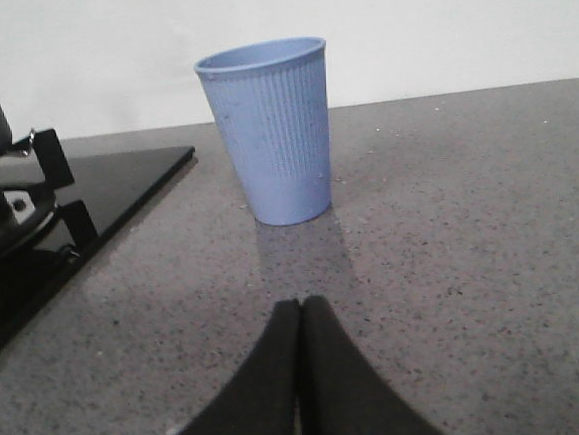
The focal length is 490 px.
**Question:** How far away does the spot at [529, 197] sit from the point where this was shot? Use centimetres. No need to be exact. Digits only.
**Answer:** 30

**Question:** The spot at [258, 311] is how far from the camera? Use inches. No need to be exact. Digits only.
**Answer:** 10

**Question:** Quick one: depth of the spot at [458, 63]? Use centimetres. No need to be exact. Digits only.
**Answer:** 50

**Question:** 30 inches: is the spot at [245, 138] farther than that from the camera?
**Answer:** No

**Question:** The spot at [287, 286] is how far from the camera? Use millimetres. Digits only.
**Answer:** 267

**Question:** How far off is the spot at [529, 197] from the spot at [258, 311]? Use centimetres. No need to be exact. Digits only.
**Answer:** 18

